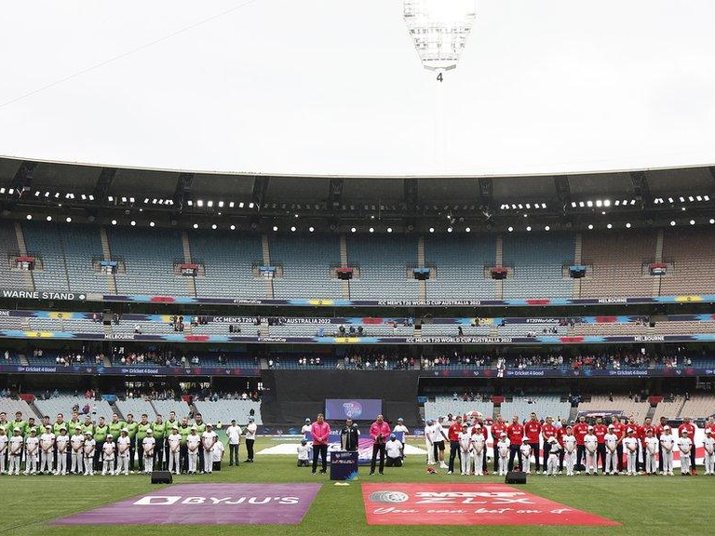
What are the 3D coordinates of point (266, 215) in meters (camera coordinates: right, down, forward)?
(-6.56, -3.80, 60.78)

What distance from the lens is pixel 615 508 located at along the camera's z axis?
16.0m

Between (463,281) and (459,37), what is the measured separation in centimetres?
2757

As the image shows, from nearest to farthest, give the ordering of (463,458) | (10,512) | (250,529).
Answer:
(250,529) < (10,512) < (463,458)

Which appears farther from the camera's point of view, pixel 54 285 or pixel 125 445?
pixel 54 285

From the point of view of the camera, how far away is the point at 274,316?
62.5 metres

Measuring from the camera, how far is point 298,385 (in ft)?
169

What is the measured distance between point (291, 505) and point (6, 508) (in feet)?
17.9

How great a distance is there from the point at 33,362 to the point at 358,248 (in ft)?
81.8

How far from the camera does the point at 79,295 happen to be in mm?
57870

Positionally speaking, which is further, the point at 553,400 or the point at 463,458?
the point at 553,400

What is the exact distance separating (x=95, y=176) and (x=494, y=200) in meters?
28.0

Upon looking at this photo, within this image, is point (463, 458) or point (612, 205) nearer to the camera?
point (463, 458)

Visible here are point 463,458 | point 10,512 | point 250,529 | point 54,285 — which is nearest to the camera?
point 250,529

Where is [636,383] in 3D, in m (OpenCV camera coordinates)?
(20.18, 8.39, 61.52)

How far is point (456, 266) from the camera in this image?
2519 inches

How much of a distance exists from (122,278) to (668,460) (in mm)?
44200

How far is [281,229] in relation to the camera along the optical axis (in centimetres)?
6361

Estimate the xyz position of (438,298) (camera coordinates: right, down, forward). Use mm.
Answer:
(5897, 2218, 61958)

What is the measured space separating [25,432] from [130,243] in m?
38.1

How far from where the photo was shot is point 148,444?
2462cm

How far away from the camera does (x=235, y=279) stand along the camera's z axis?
62.2 meters

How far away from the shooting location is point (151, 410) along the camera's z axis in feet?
184
